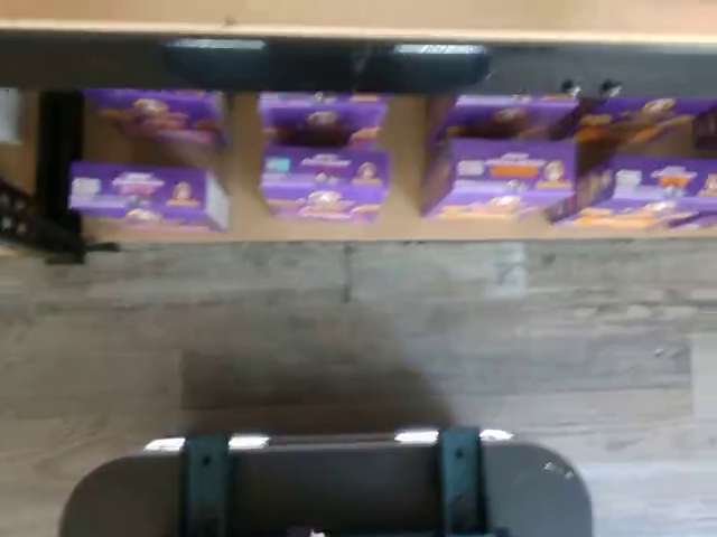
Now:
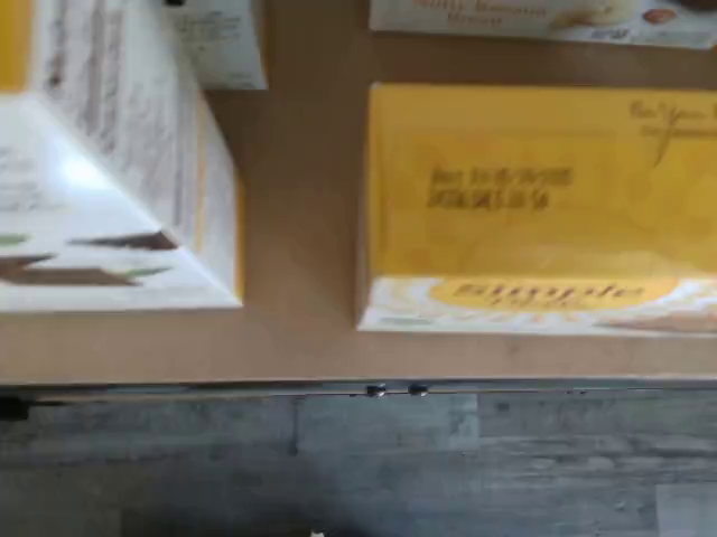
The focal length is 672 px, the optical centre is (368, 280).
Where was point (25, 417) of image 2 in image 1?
[82, 262]
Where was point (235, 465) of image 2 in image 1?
[291, 311]
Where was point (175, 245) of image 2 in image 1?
out of view
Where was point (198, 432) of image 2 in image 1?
[254, 279]
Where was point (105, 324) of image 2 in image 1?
out of view
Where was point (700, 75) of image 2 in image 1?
out of view
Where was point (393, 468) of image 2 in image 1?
[442, 315]
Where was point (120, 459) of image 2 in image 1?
[179, 303]
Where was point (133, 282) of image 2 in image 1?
out of view
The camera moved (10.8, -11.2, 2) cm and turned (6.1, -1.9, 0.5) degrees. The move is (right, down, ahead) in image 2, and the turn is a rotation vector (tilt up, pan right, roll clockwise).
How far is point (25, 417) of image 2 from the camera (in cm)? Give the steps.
In image 1: (82, 262)
Lens distortion: small
Without the rotation = (82, 262) rotated by (-6.1, 1.9, -0.5) degrees = (107, 336)
Disparity in x = 107 − 25 = 82 px
Pixels from centre = 107 − 368 = -261 px
Depth = (focal length × move right − pixels from centre × move ahead) ÷ disparity = (672 × 10.8 − (-261) × 2) ÷ 82 = (7257.6 − (-522)) ÷ 82 = 7779.6 ÷ 82 = 94.9 cm
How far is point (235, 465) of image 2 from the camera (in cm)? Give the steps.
In image 1: (291, 311)
Lens distortion: small
Without the rotation = (291, 311) rotated by (-6.1, 1.9, -0.5) degrees = (313, 384)
Disparity in y = 384 − 465 = -81 px
Pixels from centre = 384 − 280 = 104 px
Depth = (focal length × move down − pixels from centre × move ahead) ÷ disparity = (672 × (-11.2) − 104 × 2) ÷ (-81) = (-7526.4 − 208) ÷ (-81) = -7734.4 ÷ (-81) = 95.5 cm
